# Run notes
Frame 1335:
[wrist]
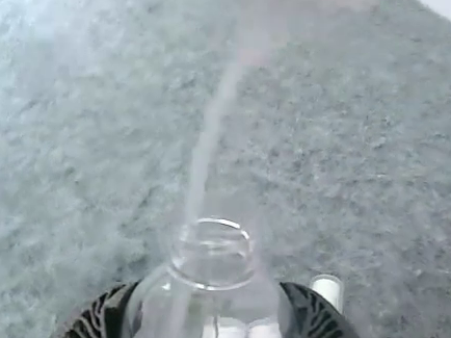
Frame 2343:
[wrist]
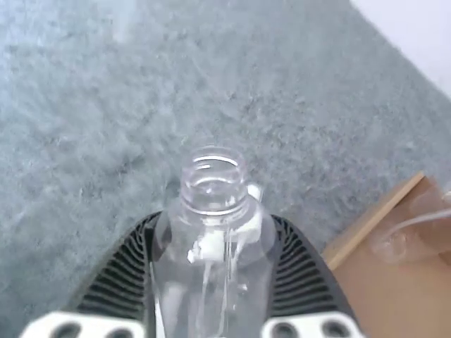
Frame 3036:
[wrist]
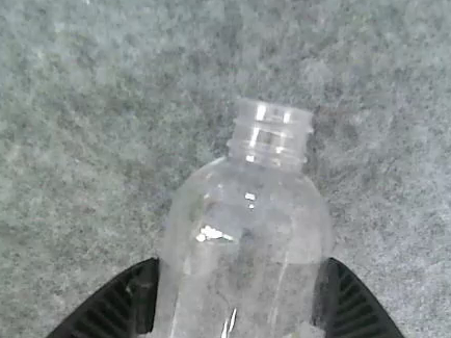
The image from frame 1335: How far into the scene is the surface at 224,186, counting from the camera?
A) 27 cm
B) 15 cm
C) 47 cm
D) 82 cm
A
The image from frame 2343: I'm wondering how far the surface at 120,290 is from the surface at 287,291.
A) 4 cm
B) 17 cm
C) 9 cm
A
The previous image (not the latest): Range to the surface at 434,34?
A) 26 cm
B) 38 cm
B
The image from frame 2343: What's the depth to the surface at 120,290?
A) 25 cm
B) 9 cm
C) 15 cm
B
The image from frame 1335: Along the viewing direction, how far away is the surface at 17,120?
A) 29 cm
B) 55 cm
A
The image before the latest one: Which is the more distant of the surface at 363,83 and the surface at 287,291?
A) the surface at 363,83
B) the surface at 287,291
A
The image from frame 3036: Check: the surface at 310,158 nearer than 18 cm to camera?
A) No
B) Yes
B
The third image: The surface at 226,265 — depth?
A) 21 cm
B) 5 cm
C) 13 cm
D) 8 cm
C
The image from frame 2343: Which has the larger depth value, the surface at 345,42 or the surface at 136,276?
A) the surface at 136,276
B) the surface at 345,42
B
